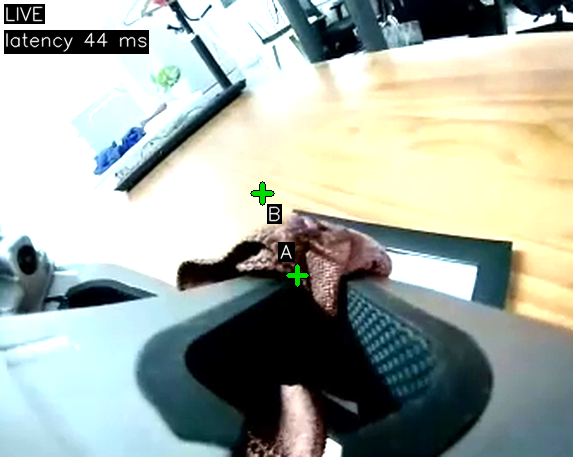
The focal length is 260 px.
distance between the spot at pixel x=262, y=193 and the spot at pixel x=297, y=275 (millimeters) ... 170
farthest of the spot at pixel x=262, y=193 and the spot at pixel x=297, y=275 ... spot at pixel x=262, y=193
